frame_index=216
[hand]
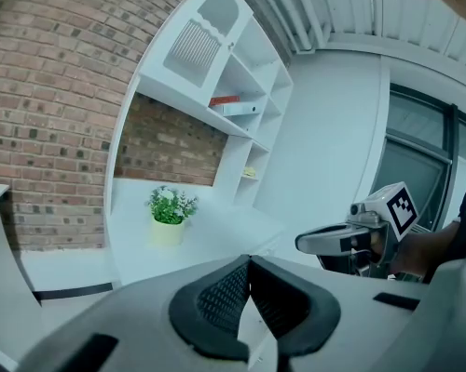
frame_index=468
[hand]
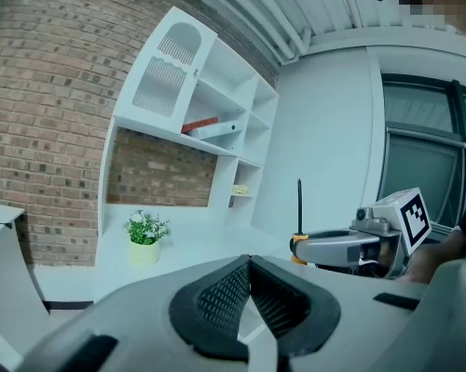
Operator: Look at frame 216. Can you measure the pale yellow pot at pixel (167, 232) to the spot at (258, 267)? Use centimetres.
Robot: 42.0
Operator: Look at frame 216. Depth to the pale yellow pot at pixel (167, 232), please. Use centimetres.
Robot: 42.4
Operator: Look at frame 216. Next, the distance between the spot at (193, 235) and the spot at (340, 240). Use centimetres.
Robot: 51.1
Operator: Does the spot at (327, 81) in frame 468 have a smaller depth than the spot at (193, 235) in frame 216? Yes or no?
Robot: No.
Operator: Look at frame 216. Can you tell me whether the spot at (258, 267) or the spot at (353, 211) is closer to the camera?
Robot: spot at (258, 267)
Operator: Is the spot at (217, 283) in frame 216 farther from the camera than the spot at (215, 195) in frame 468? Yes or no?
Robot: No.
